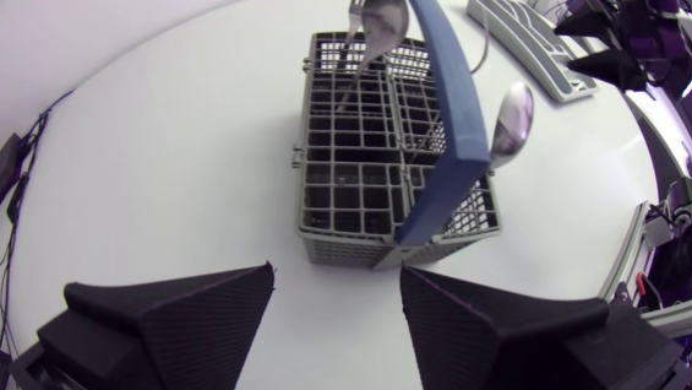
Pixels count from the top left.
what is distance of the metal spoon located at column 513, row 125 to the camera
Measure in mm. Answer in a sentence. In this image, the depth of the metal spoon located at column 513, row 125 is roughly 170 millimetres.
